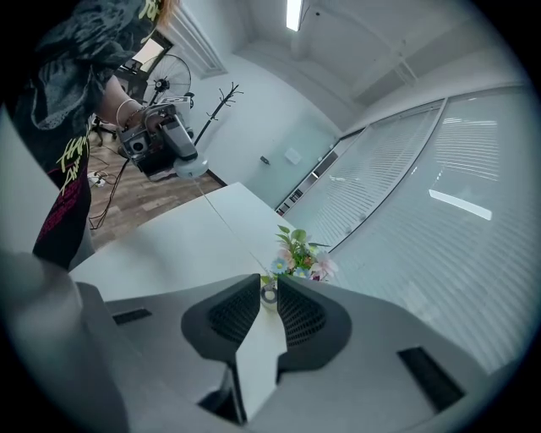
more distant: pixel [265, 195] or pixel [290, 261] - Pixel [265, 195].
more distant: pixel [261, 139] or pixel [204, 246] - Pixel [261, 139].
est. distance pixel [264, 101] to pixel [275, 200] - 1.94 m.
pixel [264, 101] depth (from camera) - 1.92 m.
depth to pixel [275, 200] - 2.49 m.
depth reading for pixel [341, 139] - 2.00 m.
